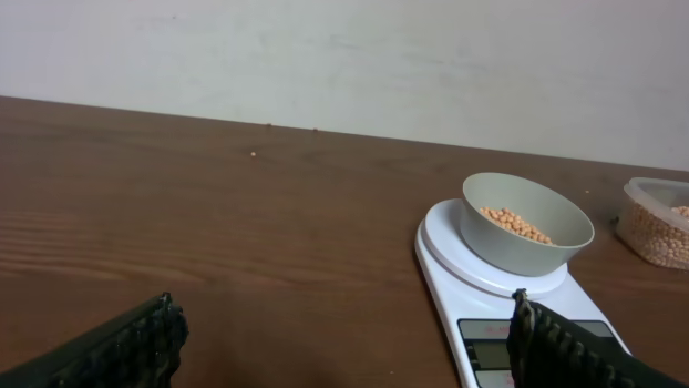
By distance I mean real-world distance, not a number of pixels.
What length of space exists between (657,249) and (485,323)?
29.4cm

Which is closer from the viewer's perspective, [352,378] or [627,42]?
[352,378]

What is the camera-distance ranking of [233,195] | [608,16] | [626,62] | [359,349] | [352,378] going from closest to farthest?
[352,378] < [359,349] < [233,195] < [608,16] < [626,62]

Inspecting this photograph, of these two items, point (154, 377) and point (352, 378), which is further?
point (352, 378)

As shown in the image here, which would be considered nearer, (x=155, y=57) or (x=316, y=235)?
(x=316, y=235)

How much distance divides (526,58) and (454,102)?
5.33 inches

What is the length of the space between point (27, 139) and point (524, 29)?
0.71m

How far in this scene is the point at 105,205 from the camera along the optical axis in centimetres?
36.4

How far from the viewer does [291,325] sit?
28.2 centimetres

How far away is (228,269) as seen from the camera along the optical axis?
0.32 meters

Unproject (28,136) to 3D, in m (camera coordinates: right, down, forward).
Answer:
(-0.392, -0.071, 0.449)

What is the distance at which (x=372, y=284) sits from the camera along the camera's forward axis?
0.33 m

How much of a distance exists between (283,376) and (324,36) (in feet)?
1.52

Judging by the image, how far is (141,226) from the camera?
1.141 feet

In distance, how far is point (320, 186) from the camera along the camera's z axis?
0.46 metres

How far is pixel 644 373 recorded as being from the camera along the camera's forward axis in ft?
0.20

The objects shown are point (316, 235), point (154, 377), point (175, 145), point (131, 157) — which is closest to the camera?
point (154, 377)

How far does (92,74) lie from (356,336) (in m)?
0.54

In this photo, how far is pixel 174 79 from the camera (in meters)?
0.55

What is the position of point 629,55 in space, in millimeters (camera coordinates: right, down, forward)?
(496, -240, 609)

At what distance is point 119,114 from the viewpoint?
1.778 feet

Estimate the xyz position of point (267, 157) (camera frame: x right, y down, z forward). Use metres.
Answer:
(-0.106, -0.050, 0.499)

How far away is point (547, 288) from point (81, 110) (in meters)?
0.64
